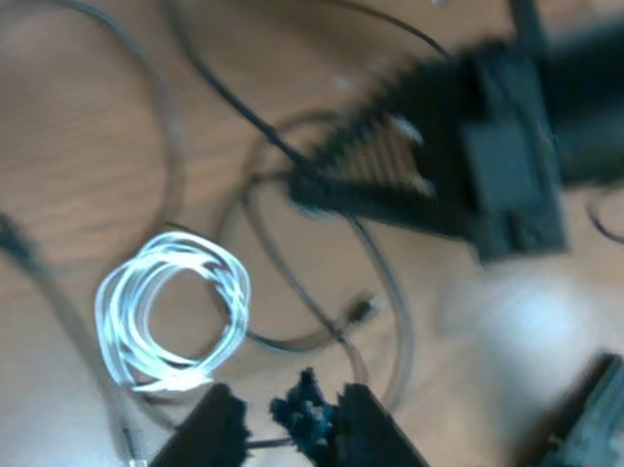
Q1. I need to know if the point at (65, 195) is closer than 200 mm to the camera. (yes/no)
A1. no

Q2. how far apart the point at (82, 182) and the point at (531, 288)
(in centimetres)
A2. 48.7 cm

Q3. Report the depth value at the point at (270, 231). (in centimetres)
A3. 41.7 cm

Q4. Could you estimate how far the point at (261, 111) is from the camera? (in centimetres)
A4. 43.5 cm

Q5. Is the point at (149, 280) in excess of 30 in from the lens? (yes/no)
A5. no

